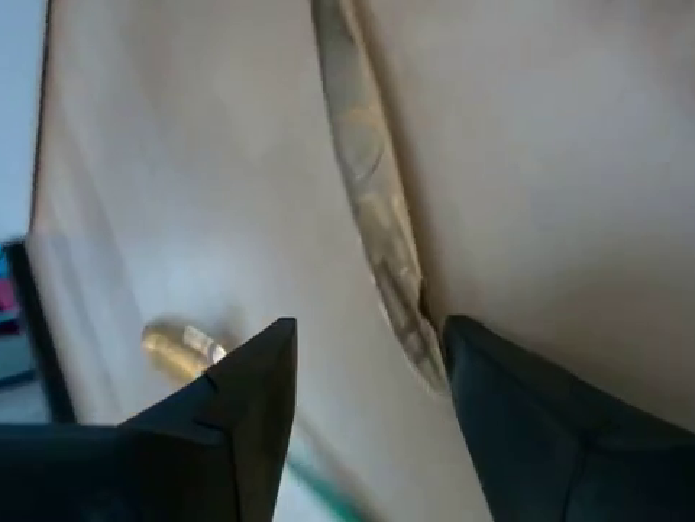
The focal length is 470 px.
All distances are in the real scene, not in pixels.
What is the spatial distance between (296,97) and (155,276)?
13.6cm

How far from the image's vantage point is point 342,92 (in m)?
0.12

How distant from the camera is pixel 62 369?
0.45 m

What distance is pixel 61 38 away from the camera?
0.900ft

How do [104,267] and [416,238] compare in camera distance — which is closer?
[416,238]

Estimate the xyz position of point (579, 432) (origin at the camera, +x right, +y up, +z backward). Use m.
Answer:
(0.030, -0.022, -0.061)

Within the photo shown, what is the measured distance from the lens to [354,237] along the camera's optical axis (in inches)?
5.25

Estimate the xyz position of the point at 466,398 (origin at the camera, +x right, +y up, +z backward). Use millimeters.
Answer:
(24, -28, -97)

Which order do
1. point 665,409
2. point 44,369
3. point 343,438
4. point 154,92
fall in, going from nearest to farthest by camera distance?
point 665,409, point 343,438, point 154,92, point 44,369

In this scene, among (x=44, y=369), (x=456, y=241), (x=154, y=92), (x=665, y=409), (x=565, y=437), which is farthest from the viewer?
(x=44, y=369)

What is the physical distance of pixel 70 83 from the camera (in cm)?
27.2

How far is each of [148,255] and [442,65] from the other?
0.594ft

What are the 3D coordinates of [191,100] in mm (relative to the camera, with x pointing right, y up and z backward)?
(-58, 60, -173)

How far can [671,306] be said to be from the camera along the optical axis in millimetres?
84

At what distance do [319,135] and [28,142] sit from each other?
343mm

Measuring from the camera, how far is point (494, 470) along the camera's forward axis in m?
0.09

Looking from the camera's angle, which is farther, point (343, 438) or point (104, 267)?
point (104, 267)

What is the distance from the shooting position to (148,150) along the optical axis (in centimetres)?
20.8

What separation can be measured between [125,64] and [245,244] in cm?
11.3

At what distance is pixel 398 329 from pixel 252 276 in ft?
0.23

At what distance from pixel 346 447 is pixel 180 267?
111 mm

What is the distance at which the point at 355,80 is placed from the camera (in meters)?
0.12
